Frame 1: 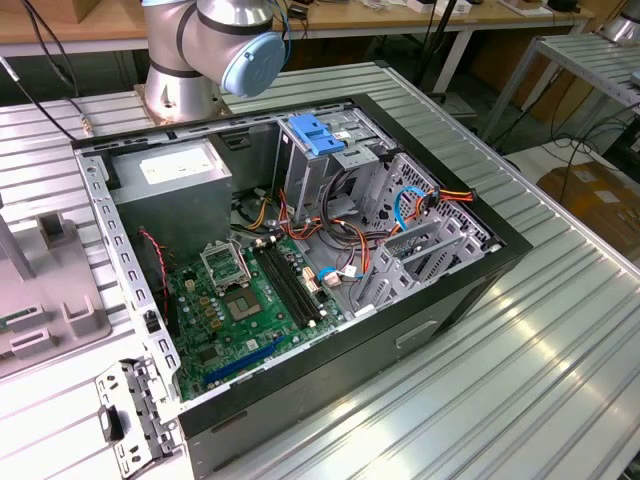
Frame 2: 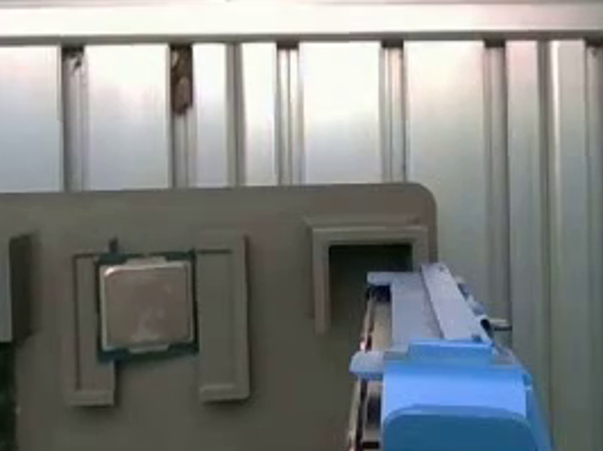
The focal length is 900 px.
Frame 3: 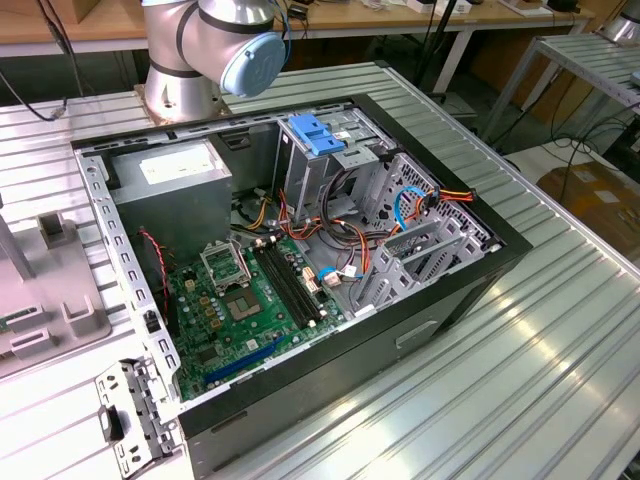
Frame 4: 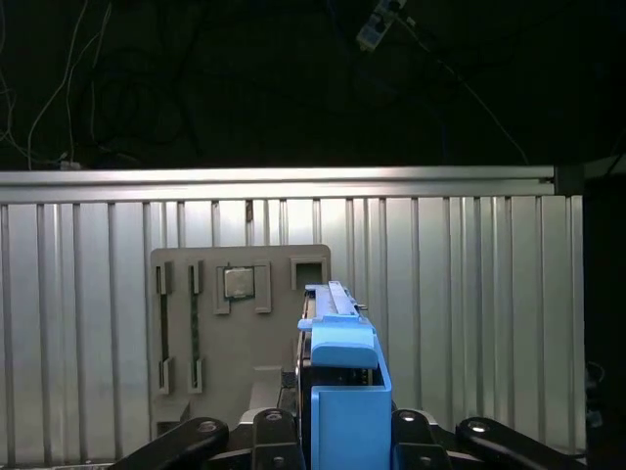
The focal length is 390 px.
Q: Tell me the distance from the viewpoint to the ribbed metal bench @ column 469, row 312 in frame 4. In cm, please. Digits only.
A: 47.7
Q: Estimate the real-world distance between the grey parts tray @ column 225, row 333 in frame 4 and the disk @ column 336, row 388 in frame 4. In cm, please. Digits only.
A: 36.3
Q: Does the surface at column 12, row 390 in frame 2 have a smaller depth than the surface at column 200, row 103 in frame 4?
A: Yes
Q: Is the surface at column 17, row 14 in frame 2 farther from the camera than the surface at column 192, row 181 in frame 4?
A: No
